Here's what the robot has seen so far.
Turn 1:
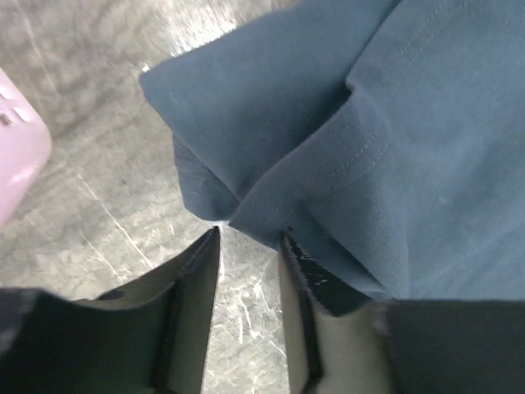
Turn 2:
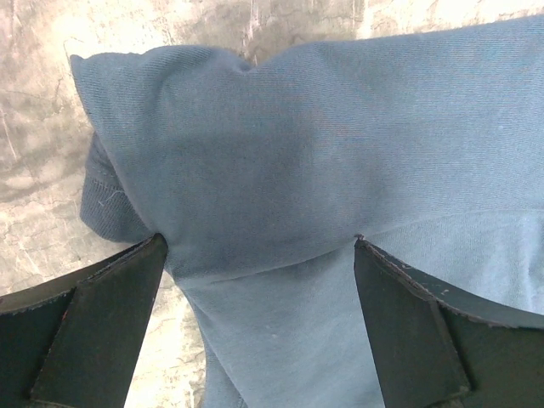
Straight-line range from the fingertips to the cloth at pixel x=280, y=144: 4.6 cm.
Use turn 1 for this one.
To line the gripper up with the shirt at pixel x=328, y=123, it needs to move 3.1 cm to the right.
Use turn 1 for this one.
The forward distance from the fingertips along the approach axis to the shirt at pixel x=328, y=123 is 1.7 cm.
